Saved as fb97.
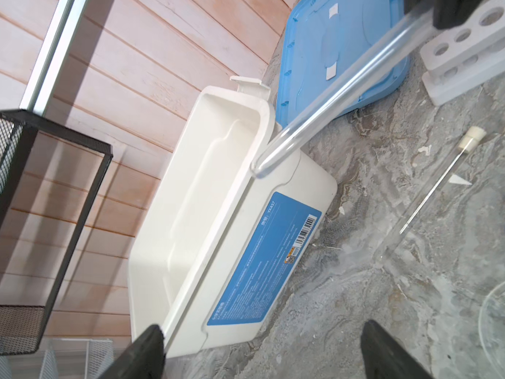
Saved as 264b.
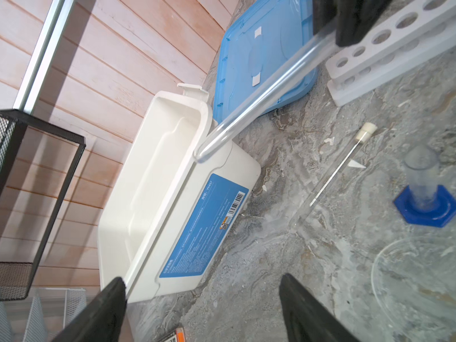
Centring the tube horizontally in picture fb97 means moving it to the left.
